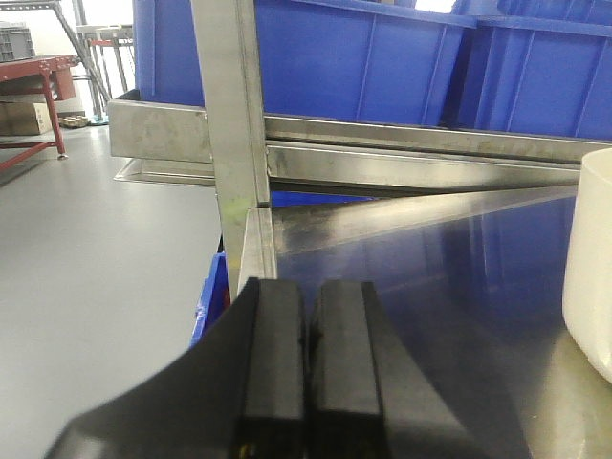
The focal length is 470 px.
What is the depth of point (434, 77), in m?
0.66
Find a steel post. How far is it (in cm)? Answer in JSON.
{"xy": [230, 116], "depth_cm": 52.5}
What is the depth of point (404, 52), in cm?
64.1
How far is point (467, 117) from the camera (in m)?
0.69
